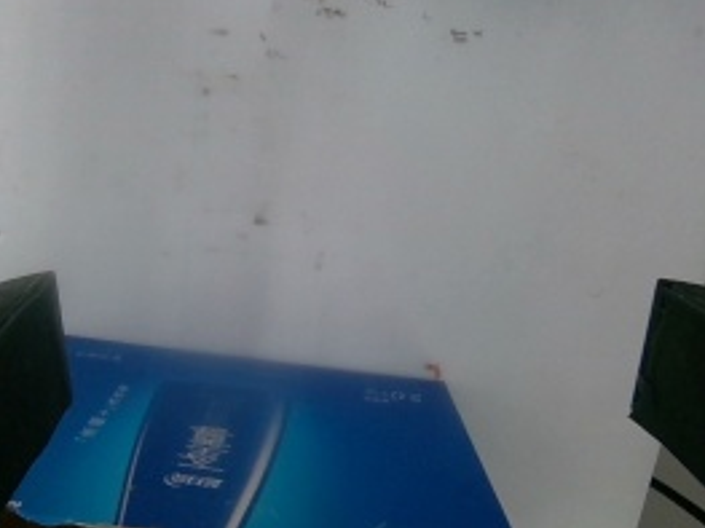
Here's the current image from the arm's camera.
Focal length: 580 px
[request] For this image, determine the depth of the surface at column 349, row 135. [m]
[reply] Looks like 0.319 m.
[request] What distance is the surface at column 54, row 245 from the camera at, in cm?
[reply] Roughly 32.2 cm from the viewpoint.
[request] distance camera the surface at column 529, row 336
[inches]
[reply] It's 14.0 in away.
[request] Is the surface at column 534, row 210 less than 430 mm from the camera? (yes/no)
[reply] Yes.
